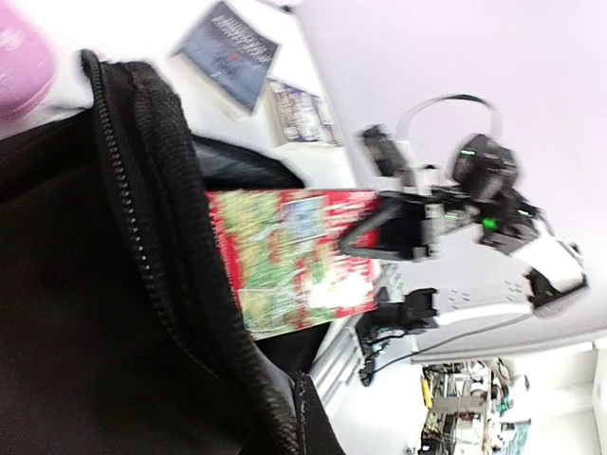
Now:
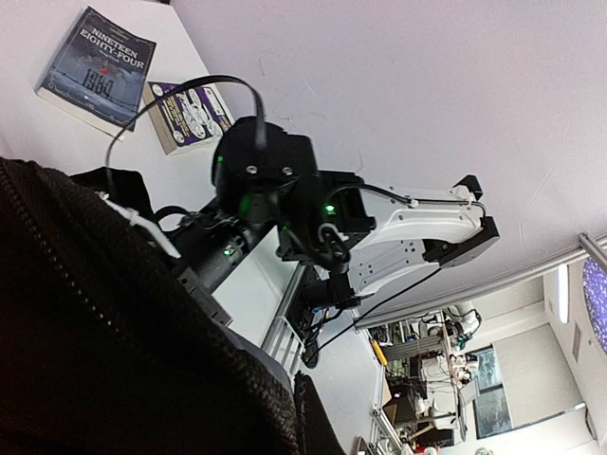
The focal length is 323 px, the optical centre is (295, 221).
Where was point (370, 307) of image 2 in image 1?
[432, 343]
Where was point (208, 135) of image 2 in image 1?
[314, 139]
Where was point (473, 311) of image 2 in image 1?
[524, 377]
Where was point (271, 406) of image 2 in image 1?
on the gripper
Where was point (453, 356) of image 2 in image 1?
[491, 421]
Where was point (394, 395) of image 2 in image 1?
[422, 447]
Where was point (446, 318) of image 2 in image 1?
[493, 380]
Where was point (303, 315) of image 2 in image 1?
[369, 331]
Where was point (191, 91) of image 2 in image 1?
[303, 96]
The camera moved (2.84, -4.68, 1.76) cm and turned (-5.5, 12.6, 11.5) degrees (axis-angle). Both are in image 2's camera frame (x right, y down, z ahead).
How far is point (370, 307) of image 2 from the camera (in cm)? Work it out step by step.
Same point in image 1: (432, 343)
Lens distortion: too large to triangulate
Depth by eye ≈ 91.2 cm
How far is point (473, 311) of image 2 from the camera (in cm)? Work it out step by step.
Same point in image 1: (524, 377)
Lens distortion: too large to triangulate
Depth by eye ≈ 191.2 cm
